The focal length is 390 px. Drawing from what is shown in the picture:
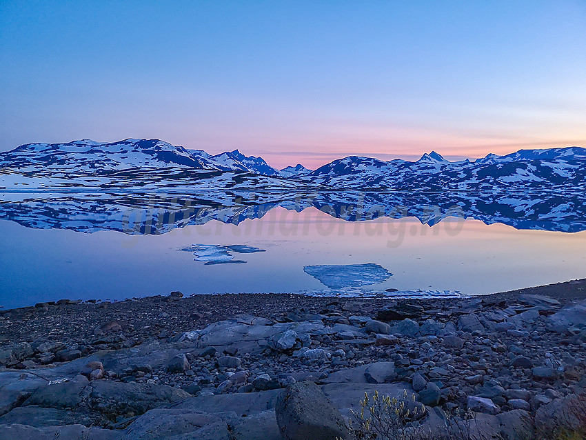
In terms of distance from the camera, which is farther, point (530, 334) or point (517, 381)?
point (530, 334)

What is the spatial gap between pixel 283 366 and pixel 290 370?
0.25 metres

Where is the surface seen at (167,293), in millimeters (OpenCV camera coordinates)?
(-4342, 2534, 13312)

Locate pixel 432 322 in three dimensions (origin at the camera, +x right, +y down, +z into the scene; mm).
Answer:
(2794, 2049, 7719)

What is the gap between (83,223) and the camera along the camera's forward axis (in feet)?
106

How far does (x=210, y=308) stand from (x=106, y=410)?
6025 mm

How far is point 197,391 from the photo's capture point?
5.68 m

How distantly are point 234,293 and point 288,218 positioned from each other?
23.8 metres

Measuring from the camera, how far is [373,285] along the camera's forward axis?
45.5 ft

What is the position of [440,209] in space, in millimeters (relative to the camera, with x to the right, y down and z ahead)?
(19271, -1399, 50500)

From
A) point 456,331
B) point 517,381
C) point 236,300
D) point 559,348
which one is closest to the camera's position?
point 517,381

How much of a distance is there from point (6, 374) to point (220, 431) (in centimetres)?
430

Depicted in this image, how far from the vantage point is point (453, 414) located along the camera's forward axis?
405 cm

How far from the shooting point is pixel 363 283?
1405 cm

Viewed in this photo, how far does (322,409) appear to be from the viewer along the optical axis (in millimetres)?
3453

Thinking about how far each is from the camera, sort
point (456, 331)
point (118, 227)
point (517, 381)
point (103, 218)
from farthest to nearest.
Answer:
point (103, 218), point (118, 227), point (456, 331), point (517, 381)

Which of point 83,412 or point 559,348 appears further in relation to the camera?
point 559,348

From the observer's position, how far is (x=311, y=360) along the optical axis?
649cm

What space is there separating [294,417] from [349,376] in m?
2.48

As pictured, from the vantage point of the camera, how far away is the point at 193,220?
3484cm

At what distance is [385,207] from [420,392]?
49479 millimetres

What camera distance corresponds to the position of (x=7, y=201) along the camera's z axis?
2299 inches

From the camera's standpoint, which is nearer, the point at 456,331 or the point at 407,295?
the point at 456,331
